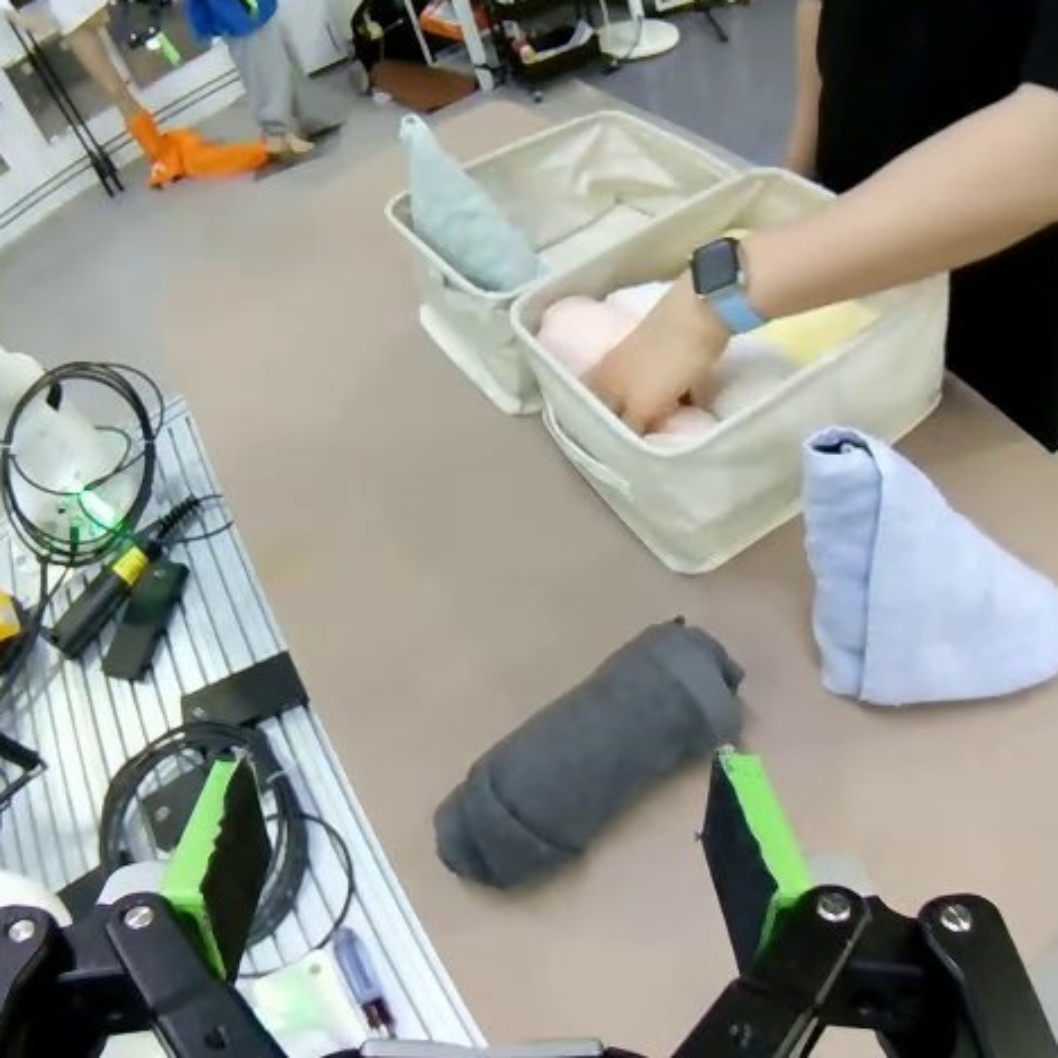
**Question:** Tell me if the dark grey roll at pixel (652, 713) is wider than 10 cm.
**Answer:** No

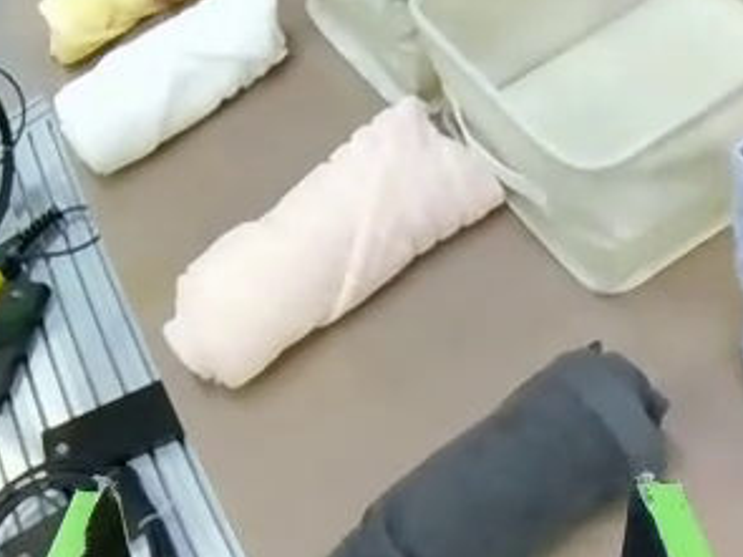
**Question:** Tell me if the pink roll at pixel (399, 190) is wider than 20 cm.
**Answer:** No

